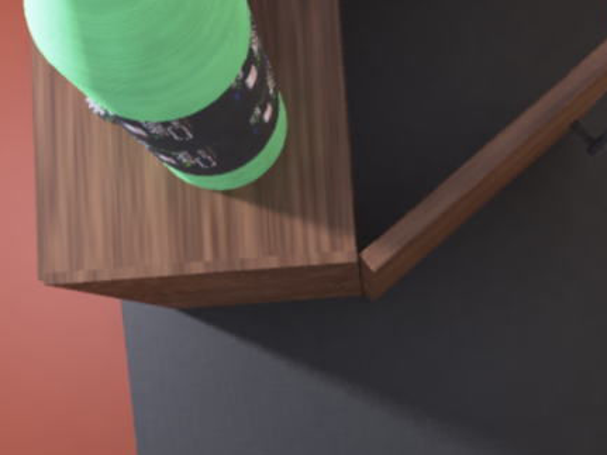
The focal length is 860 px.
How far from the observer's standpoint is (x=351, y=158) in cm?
81.3

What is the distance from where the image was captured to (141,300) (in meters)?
0.67

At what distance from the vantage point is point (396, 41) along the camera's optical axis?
32.76 inches

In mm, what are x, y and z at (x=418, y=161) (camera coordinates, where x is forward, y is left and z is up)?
(815, -110, 63)

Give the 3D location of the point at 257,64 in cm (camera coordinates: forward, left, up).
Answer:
(37.2, 2.0, 7.0)

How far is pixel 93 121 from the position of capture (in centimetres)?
50.7

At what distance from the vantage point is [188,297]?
0.68 meters

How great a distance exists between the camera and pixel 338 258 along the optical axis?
1.590 feet

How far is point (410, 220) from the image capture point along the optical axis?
1.591 ft

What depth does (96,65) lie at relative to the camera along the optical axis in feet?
0.99

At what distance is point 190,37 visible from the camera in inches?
11.80

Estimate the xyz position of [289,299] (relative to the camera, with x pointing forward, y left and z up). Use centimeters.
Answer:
(79.0, 1.3, -6.6)
